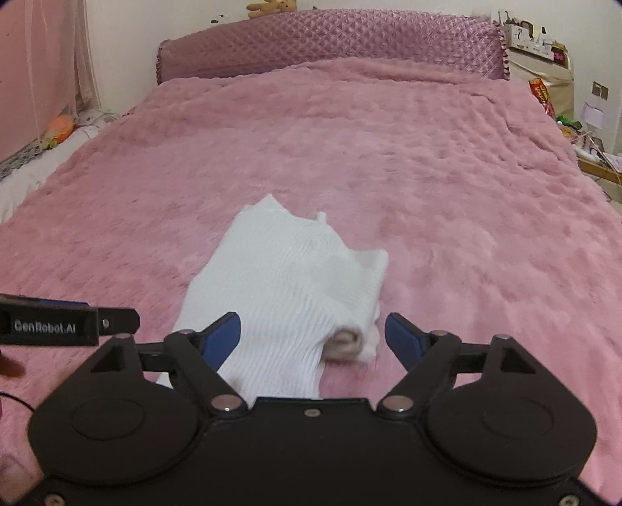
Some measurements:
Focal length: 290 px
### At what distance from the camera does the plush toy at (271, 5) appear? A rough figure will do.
The plush toy at (271, 5) sits about 1241 mm away.

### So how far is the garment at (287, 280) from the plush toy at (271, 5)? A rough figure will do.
I'd say 1796 mm.

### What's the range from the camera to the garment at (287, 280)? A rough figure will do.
Close to 280 mm.

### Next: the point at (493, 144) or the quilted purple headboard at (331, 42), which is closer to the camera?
That would be the point at (493, 144).

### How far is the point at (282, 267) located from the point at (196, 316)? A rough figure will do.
Somewhere around 105 mm.

